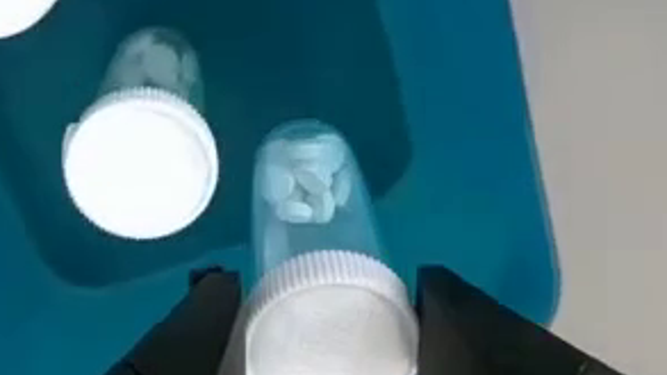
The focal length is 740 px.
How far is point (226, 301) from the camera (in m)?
0.09
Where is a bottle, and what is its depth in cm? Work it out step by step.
Position in the image: (322, 305)
Endpoints: (256, 272), (397, 272)
Span in pixels = 397 − 256 = 141 px
Physical span ≈ 1.9 cm
Depth = focal length × physical span / span in pixels = 740 × 1.9 / 141 = 10.0 cm
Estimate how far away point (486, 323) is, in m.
0.08
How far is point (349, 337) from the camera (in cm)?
9.5
